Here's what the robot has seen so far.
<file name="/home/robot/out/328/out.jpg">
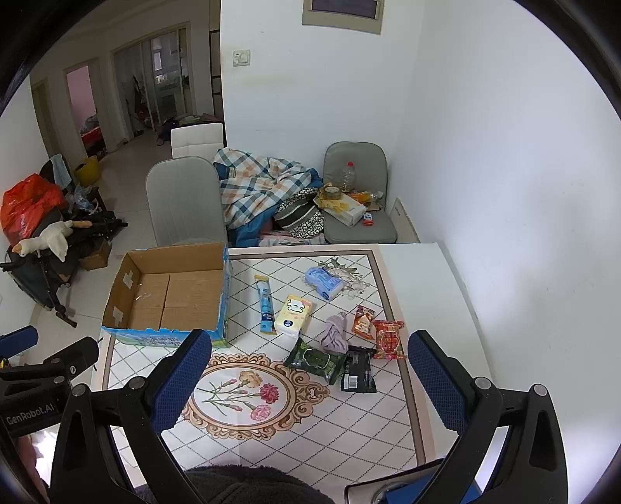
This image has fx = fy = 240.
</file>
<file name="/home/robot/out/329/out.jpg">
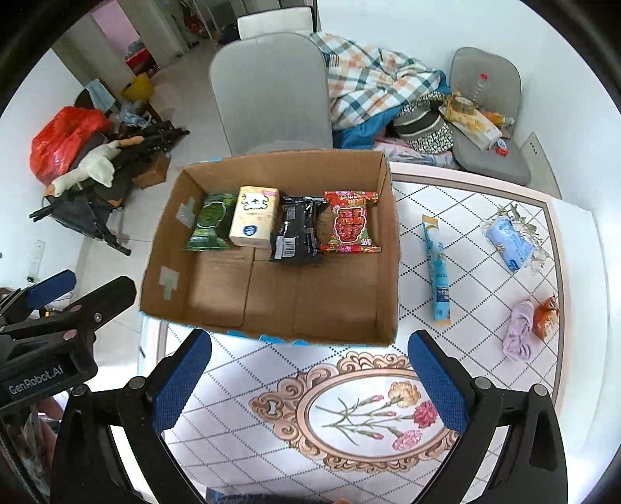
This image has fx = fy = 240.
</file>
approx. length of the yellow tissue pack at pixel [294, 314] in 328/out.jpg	99 mm
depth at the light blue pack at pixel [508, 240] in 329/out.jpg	298 mm
